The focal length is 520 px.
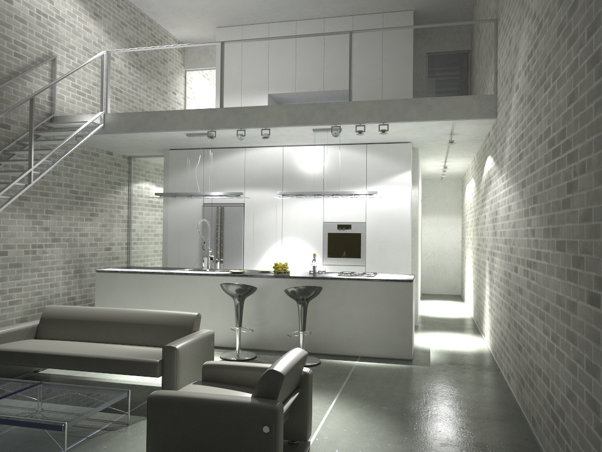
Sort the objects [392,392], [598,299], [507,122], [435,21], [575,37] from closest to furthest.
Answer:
[598,299], [575,37], [392,392], [507,122], [435,21]

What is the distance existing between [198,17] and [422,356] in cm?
823

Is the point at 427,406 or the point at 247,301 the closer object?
the point at 427,406

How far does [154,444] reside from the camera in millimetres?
3130

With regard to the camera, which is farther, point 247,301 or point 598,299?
point 247,301

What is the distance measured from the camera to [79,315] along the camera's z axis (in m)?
5.51

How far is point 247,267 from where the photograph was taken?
29.0 feet

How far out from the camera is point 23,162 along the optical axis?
6.82 meters

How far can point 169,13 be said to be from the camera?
1066 centimetres

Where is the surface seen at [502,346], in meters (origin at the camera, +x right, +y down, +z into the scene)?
(2.28, 1.36, 5.90)

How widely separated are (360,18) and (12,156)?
7.02 metres

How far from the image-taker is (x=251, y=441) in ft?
9.79

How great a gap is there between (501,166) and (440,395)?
277cm

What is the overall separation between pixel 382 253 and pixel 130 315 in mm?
4260

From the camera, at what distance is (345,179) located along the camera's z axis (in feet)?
27.8

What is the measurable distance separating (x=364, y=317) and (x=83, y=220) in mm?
5204

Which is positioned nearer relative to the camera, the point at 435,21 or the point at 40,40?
the point at 40,40

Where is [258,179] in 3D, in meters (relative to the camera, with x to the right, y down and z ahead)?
(-0.72, -0.78, 8.83)

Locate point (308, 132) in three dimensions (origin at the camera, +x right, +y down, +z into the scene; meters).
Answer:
(0.12, -1.36, 7.61)

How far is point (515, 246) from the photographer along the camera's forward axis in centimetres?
507

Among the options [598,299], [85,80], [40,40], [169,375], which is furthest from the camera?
[85,80]

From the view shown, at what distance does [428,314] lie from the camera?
33.0 feet

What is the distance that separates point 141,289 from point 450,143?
4.84 meters
